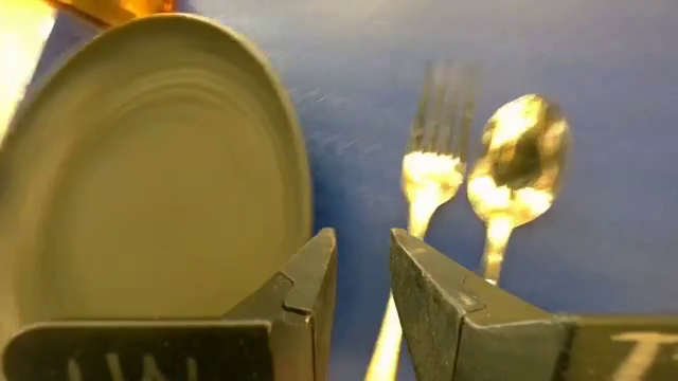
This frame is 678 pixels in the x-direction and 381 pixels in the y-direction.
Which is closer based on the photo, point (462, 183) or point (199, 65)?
point (462, 183)

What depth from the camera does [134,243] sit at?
22.3cm

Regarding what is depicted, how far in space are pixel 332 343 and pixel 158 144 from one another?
16.8 centimetres

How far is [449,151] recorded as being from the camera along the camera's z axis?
6.64 inches

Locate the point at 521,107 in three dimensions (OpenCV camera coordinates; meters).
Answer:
(0.086, -0.039, 0.160)

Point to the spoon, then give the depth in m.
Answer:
(520, 159), 0.154 m

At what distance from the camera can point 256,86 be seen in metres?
0.19

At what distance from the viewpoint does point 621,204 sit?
139 mm

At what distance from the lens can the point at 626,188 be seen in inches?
5.50

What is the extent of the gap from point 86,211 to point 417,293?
256mm

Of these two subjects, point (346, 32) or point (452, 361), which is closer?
point (452, 361)

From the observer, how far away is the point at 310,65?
0.22 meters

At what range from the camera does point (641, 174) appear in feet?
0.46

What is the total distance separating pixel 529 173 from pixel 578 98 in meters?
0.04

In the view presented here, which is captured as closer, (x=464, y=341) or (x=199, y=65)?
(x=464, y=341)

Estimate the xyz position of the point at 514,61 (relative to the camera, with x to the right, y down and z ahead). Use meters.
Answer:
(0.086, -0.063, 0.167)

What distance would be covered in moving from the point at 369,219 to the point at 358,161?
3.3 centimetres

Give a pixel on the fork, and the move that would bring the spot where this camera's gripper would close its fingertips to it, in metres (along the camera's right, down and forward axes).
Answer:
(434, 159), offset (0.037, -0.034, 0.061)

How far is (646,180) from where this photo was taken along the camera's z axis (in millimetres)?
138
